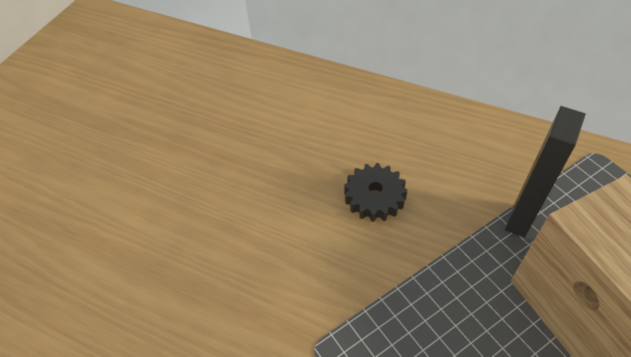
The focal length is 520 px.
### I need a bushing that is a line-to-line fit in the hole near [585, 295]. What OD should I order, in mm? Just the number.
17

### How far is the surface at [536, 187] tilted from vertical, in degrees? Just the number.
0

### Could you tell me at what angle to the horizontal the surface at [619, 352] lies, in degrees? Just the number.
90

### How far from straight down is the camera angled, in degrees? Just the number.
37

